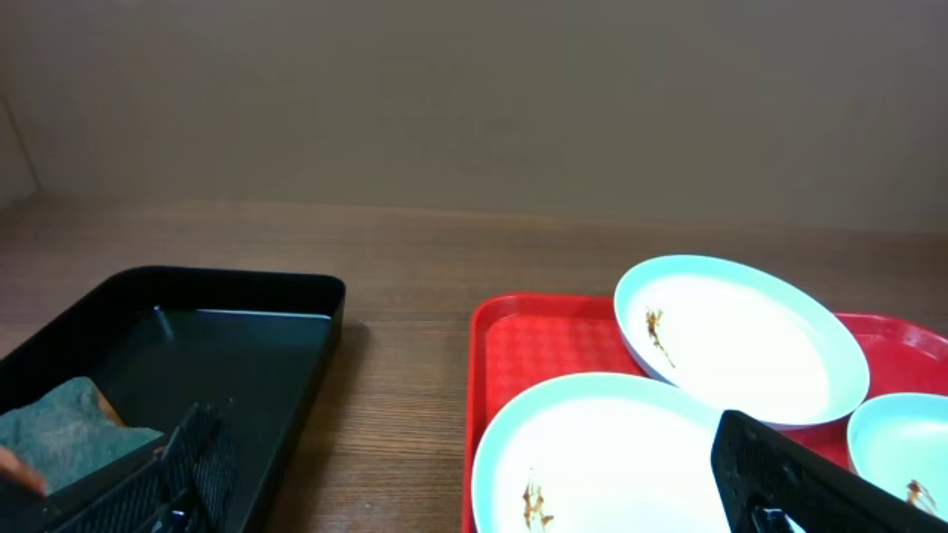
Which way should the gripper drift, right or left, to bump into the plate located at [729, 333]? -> right
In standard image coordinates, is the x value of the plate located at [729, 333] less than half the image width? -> no
